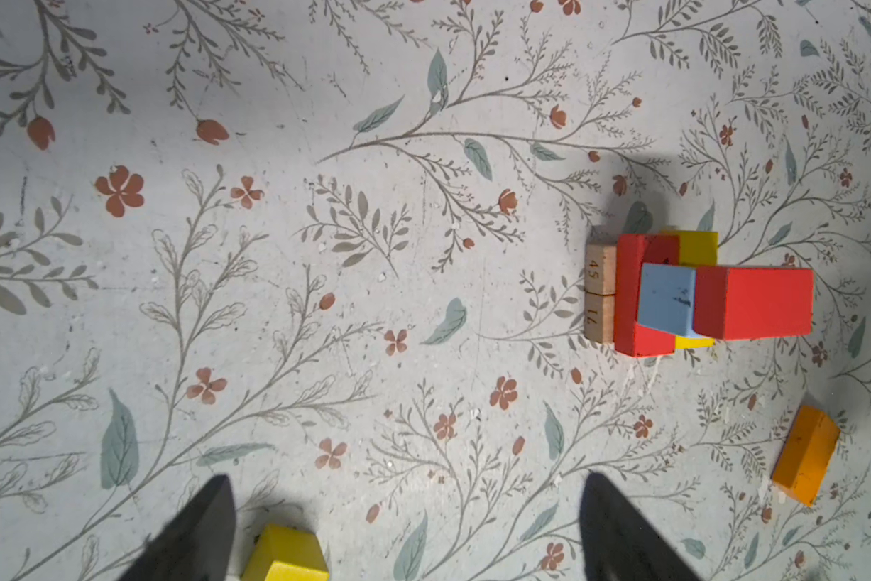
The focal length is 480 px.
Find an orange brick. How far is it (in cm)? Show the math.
Location: (805, 457)
Edge pixels: (789, 496), (824, 413)
Size in the image = √((824 - 789)² + (496 - 413)²) = 90 px
Real size ≈ 5.9 cm
Distance = focal length × real size / size in the image = 480 × 5.9 / 90 = 31.5 cm
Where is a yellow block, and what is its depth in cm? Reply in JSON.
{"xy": [696, 241], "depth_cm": 26.3}
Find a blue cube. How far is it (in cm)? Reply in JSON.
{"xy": [668, 283], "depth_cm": 23.0}
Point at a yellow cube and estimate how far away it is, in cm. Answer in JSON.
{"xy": [285, 579], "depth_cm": 18.6}
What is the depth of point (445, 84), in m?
0.234
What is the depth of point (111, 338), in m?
0.183
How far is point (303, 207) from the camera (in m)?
0.209
